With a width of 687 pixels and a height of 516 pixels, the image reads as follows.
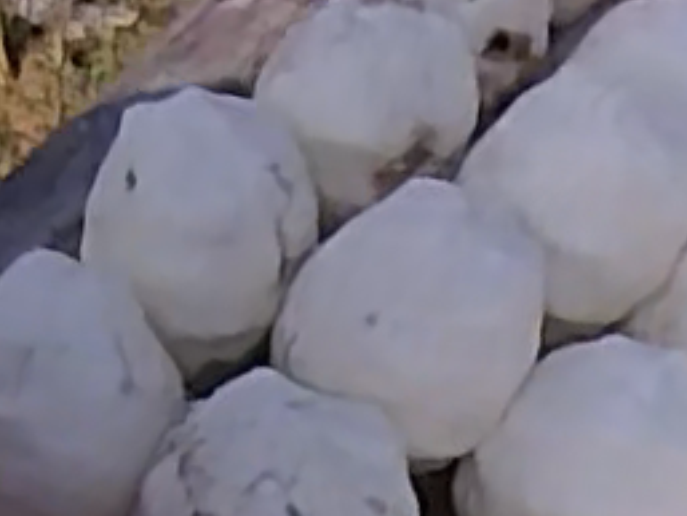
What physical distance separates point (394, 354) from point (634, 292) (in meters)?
0.095

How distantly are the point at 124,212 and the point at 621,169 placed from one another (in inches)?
6.39

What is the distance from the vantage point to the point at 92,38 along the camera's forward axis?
4.809ft

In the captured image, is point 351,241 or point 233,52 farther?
point 233,52

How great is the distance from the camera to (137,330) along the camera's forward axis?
50.2cm

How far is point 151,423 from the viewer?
19.39 inches

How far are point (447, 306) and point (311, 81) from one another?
111mm

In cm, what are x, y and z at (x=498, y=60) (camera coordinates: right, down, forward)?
(5.8, -7.4, 60.0)

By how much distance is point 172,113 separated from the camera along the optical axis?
531mm

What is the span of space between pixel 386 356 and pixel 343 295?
27 millimetres

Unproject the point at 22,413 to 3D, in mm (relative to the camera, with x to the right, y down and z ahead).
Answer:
(-94, 46, 468)

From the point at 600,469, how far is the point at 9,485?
17.8 cm

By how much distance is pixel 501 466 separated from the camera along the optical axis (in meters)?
0.506

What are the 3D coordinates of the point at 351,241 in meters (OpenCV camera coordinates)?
(0.002, -0.005, 0.515)

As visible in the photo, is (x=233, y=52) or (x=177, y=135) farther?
(x=233, y=52)

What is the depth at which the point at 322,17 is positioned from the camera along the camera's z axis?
0.553 m

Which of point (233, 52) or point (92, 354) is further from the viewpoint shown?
point (233, 52)

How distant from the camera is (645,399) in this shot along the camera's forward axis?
48.1 centimetres

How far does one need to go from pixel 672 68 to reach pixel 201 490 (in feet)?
0.773

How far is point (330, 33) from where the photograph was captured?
0.547m

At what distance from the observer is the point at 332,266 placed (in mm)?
516
